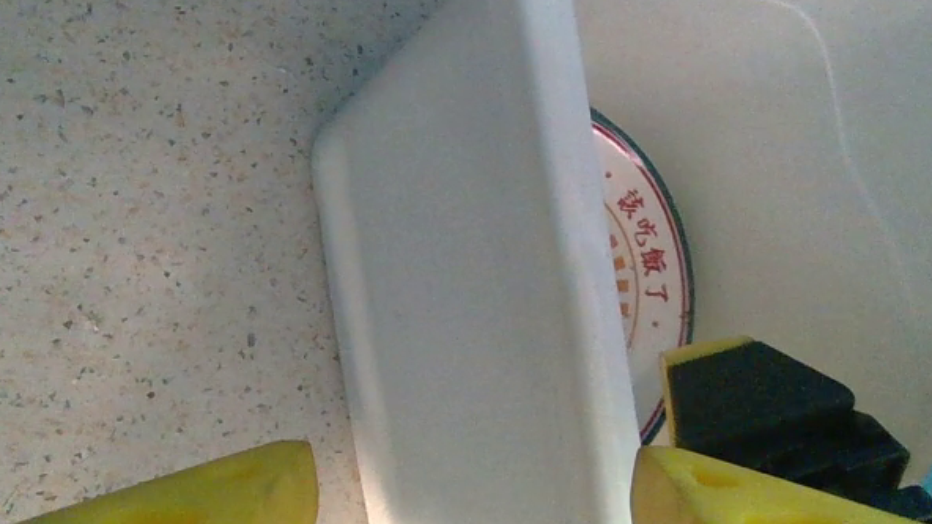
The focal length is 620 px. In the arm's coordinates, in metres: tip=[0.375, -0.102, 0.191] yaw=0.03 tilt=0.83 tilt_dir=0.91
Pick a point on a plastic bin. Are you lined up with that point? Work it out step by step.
Plastic bin: at (465, 394)
Going straight down, the gripper lands at: (213, 387)
Error right in the image ≈ 0.044 m
Error up in the image ≈ 0.005 m
Image right, in the arm's axes = (cos(yaw), sin(yaw)) = (cos(0.03), sin(0.03)) = (1.000, 0.030)
Image up, in the arm's axes = (-sin(yaw), cos(yaw)) = (-0.030, 1.000)
Move = error right × image right + error up × image up = 0.044 × (1.000, 0.030) + 0.005 × (-0.030, 1.000) = (0.044, 0.006) m
New position = tip + move = (0.375, -0.102) + (0.044, 0.006) = (0.419, -0.096) m
Distance to move = √(0.044² + 0.006²) = 0.044 m
Lined up (within 0.02 m)? 0.044 ≥ 0.02, so no
